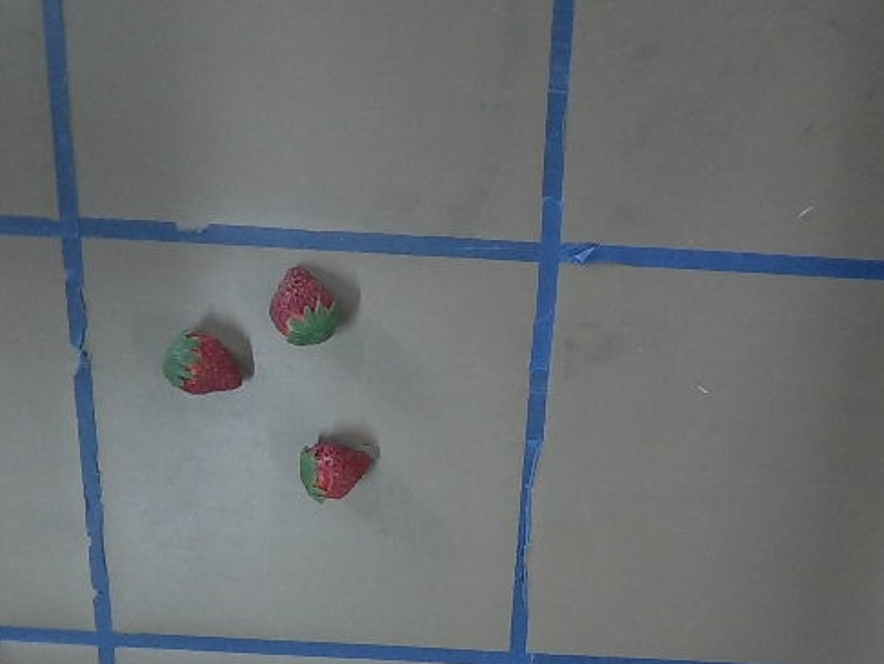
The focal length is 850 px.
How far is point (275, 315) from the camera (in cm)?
41.5
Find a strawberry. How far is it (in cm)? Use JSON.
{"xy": [304, 311], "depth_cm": 41.0}
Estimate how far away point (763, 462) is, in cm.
46.2
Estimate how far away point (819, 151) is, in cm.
41.5
